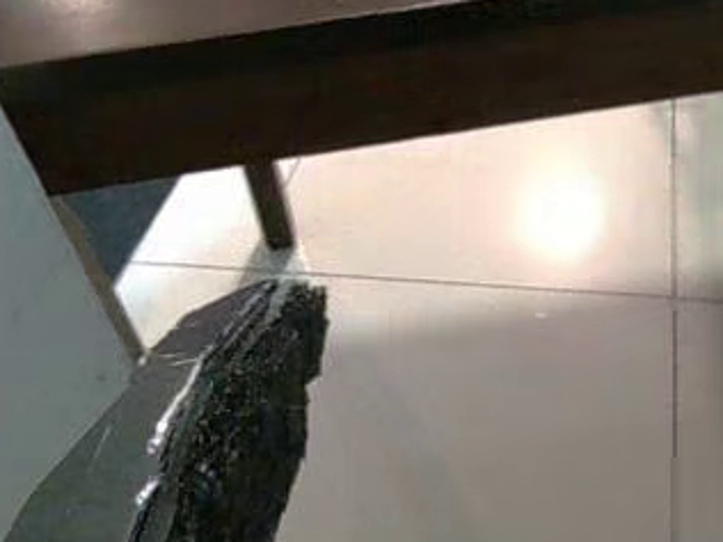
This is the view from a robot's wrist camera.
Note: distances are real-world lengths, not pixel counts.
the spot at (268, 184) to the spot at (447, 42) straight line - 95.4 cm
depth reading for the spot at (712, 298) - 112.4 cm
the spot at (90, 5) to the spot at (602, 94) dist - 21.9 cm
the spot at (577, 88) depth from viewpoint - 38.2 cm
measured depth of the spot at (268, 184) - 130.8 cm
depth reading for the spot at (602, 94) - 38.5 cm
